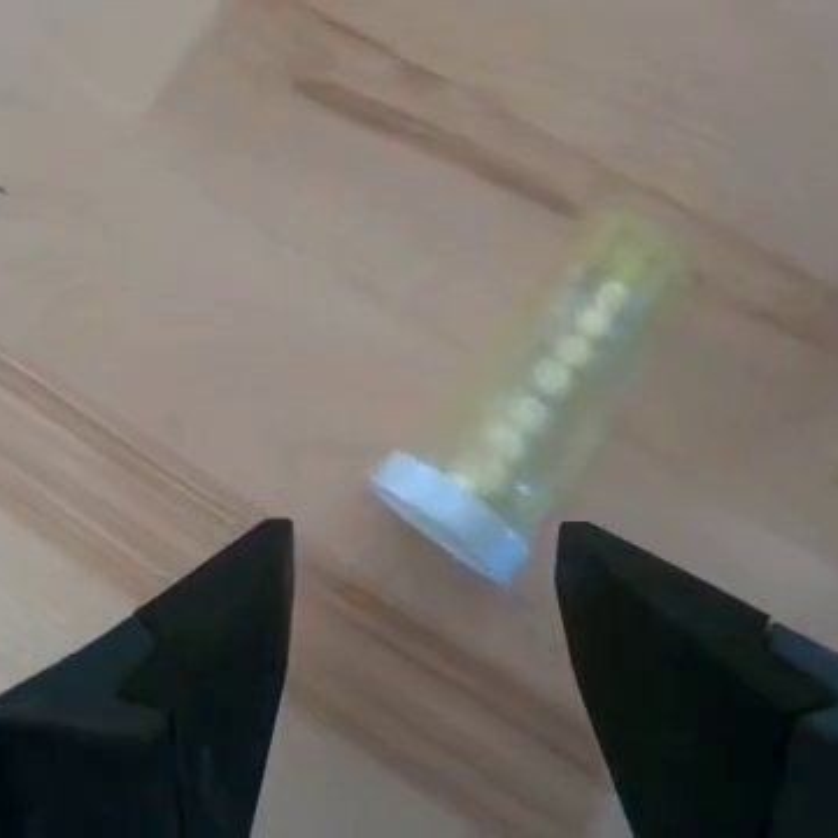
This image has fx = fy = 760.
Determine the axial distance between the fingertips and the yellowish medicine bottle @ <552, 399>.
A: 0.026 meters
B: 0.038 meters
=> B
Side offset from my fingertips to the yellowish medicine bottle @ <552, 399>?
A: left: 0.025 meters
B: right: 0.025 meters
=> B
